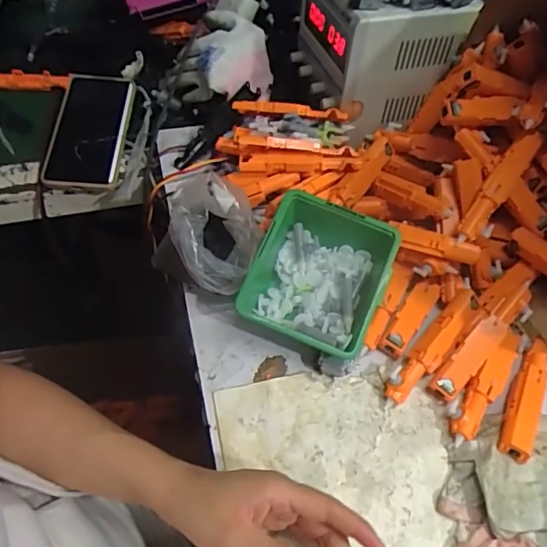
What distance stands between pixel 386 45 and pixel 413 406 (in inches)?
12.67

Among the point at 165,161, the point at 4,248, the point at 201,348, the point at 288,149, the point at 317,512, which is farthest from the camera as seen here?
the point at 4,248

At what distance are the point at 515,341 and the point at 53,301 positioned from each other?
2.872 ft

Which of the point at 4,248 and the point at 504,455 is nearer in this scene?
the point at 504,455

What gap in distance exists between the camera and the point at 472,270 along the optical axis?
48.4cm

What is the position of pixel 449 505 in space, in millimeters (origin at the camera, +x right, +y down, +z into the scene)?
(133, 176, 390)

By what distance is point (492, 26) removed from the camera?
0.47 meters

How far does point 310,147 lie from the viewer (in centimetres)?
49.6

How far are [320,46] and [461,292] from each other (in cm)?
28.4

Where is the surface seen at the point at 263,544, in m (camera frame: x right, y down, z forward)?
(-0.006, 0.165, 0.314)

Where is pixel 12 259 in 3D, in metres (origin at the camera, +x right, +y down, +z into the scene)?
(-0.494, -0.026, 0.974)

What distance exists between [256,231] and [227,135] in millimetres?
130

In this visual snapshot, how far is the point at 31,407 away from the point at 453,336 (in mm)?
344

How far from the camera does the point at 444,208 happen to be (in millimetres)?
452

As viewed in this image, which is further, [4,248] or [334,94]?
[4,248]

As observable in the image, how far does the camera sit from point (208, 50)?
1.801ft

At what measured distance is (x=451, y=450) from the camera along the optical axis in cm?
41.4

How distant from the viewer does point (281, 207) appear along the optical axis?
1.496 ft

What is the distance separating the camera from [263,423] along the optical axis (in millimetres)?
415

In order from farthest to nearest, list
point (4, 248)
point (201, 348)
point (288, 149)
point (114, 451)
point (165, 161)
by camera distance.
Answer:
point (4, 248) → point (165, 161) → point (288, 149) → point (201, 348) → point (114, 451)

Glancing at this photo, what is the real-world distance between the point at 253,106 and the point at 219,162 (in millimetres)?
66

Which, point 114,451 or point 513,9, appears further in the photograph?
point 513,9

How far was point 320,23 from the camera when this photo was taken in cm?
50.7
